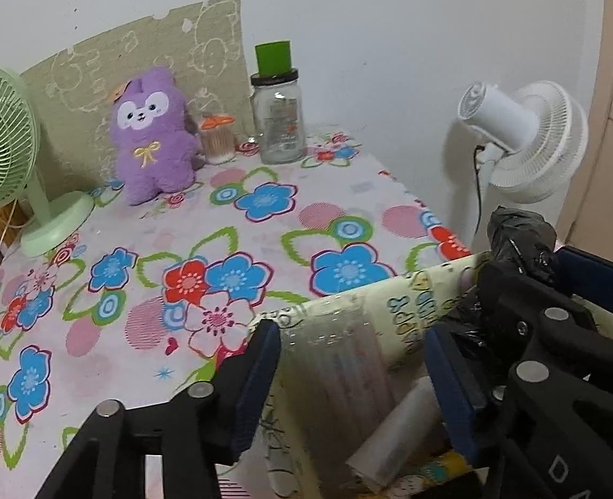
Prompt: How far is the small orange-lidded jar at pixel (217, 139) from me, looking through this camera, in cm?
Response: The depth is 51.2 cm.

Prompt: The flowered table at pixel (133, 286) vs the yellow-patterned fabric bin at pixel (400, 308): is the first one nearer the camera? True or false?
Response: false

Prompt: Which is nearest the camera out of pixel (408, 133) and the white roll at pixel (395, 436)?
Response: The white roll at pixel (395, 436) is closer to the camera.

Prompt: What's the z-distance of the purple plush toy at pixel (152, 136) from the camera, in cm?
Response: The camera is 44.1 cm from the purple plush toy at pixel (152, 136).

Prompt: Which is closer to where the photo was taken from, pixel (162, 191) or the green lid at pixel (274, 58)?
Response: The green lid at pixel (274, 58) is nearer the lens.

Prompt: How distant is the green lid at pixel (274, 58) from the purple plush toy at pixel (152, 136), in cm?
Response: They're about 21.3 cm apart.

